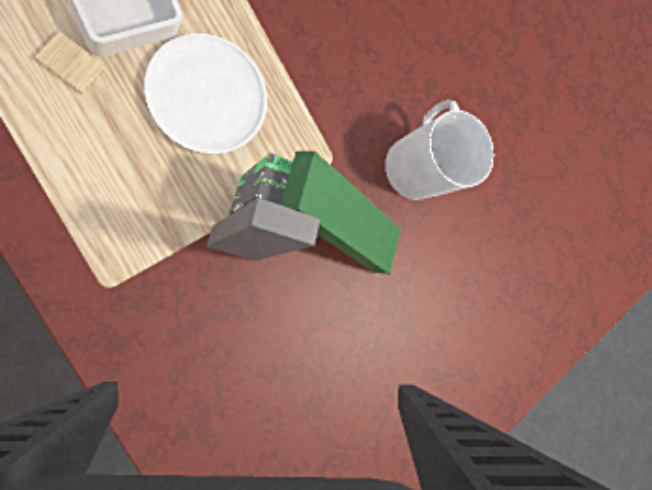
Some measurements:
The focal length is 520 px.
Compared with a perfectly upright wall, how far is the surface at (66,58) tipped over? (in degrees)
Around 90°.
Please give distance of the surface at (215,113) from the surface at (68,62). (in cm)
Around 17.1 cm.
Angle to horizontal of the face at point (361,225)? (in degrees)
Around 33°.
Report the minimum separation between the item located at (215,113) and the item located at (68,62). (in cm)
Around 4.5 cm.
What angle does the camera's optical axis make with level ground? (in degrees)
Around 64°.
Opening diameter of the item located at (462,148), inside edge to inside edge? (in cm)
Around 9.2 cm.
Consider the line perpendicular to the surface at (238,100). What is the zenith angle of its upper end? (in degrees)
Around 0°.
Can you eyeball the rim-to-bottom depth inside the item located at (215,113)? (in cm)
Around 0.9 cm.
